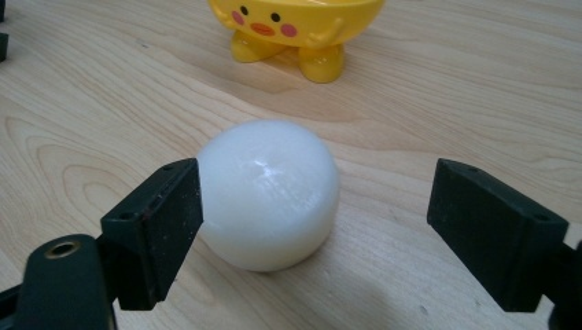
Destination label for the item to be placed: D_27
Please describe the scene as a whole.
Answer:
A smooth, rounded white object rests on a light surface with a wood-grain pattern. Black gripper fingers extend into view from the left and right sides. Behind the white object stands a yellow bowl with a chick-like face and small feet, partly cut off by the top of the image.
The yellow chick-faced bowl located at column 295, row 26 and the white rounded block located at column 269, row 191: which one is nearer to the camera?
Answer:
white rounded block
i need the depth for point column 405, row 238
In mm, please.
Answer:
140
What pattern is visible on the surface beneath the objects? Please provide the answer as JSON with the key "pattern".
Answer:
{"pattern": "wood grain"}
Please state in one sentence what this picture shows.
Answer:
The picture shows a rounded white object between two black gripper fingers on a wooden-looking surface, with part of a yellow chick-faced bowl behind it.
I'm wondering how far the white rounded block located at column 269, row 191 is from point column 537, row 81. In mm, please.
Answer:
200
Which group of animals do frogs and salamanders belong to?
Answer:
Amphibians
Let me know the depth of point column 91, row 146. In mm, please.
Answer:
184
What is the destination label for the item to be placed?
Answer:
D_27
